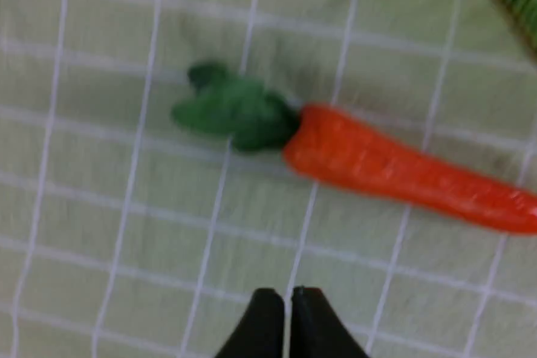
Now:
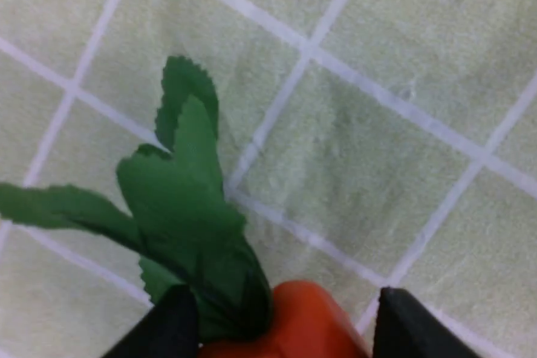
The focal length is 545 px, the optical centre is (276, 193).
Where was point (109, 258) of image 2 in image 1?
[201, 143]
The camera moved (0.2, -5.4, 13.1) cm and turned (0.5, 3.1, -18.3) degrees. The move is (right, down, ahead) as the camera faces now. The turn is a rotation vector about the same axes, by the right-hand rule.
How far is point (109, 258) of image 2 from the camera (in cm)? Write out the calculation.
Same point in image 1: (201, 143)
Lens distortion: small
With the camera's turn undone = (201, 143) rotated by (-0.5, -3.1, 18.3) degrees = (190, 121)
Disparity in y = 121 − 258 = -137 px
Pixels from centre = 121 − 193 = -72 px
Depth = (focal length × move down − pixels from centre × move ahead) ÷ disparity = (545 × (-5.4) − (-72) × 13.1) ÷ (-137) = (-2943 − (-943.2)) ÷ (-137) = -1999.8 ÷ (-137) = 14.6 cm
